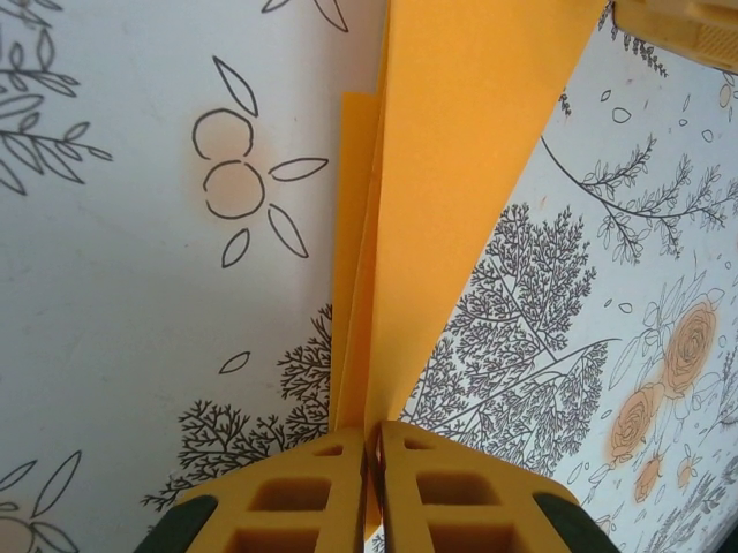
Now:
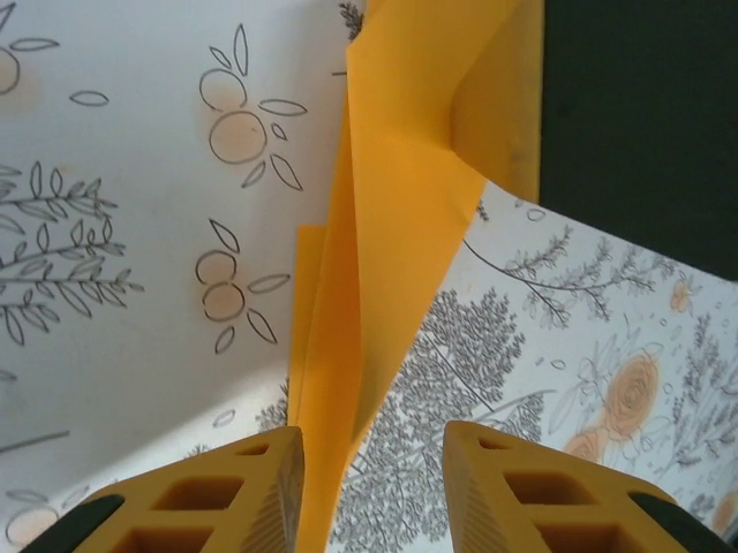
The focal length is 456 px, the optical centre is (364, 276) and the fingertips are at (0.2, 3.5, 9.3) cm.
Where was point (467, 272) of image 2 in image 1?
[543, 181]
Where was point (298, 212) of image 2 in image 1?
[341, 66]
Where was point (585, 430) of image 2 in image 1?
[643, 386]
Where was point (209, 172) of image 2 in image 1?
out of view
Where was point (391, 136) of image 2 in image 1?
out of view
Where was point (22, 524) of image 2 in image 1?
out of view
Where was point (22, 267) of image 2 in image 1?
out of view
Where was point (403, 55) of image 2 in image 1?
out of view
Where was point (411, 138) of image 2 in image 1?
out of view
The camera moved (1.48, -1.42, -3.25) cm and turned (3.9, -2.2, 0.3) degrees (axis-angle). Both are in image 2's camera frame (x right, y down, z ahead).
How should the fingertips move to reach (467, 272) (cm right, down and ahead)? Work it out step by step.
In image 1: (543, 181)
Lens distortion: small
Corrected for the turn = (543, 181) rotated by (-3.9, 2.2, -0.3) degrees = (561, 211)
Parallax in x = 561 − 467 = 94 px
Pixels from centre = 561 − 364 = 197 px
Depth = (focal length × move right − pixels from centre × move ahead) ÷ parallax = (456 × 1.48 − 197 × (-3.25)) ÷ 94 = (674.88 − (-640.25)) ÷ 94 = 1315.13 ÷ 94 = 14.0 cm
Right of the camera = (x − centre x) × depth ÷ focal length = (467 − 364) × 14.0 ÷ 456 = 3.2 cm
Down from the camera = (y − centre y) × depth ÷ focal length = (272 − 276) × 14.0 ÷ 456 = -0.1 cm
From the fingertips = (right, down, depth) − fingertips = (3.2, -0.1, 14.0) − (0.2, 3.5, 9.3) = (3.0, -3.6, 4.7) cm
Is that point where the fingertips would close? no
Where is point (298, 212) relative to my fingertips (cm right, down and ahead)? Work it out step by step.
In image 1: (341, 66)
Lens distortion: small
Corrected for the turn = (341, 66) rotated by (-3.9, 2.2, -0.3) degrees = (358, 103)
Parallax in y = 103 − 212 = -109 px
Pixels from centre = 103 − 276 = -173 px
Depth = (focal length × move down − pixels from centre × move ahead) ÷ parallax = (456 × (-1.42) − (-173) × (-3.25)) ÷ (-109) = (-647.52 − 562.25) ÷ (-109) = -1209.77 ÷ (-109) = 11.1 cm
Right of the camera = (x − centre x) × depth ÷ focal length = (298 − 364) × 11.1 ÷ 456 = -1.6 cm
Down from the camera = (y − centre y) × depth ÷ focal length = (212 − 276) × 11.1 ÷ 456 = -1.6 cm
From the fingertips = (right, down, depth) − fingertips = (-1.6, -1.6, 11.1) − (0.2, 3.5, 9.3) = (-1.8, -5.1, 1.8) cm
Is that point where the fingertips would close? no
